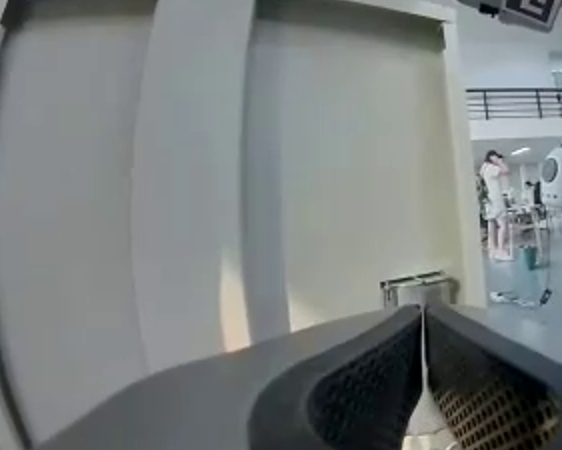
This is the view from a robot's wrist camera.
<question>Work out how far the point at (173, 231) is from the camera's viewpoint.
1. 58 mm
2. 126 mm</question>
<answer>2.</answer>
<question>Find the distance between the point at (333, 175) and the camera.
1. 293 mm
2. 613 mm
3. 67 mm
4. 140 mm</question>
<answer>4.</answer>
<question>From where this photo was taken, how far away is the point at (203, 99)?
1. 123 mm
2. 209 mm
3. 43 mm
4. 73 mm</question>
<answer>1.</answer>
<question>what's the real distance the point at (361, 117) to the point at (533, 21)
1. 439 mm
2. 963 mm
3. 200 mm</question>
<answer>3.</answer>
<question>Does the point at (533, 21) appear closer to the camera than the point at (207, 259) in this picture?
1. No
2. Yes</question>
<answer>1.</answer>
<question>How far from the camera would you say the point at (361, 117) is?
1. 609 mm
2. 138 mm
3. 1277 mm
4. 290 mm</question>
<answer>2.</answer>
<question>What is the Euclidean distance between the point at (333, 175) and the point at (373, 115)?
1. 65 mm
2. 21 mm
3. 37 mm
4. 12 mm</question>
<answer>3.</answer>
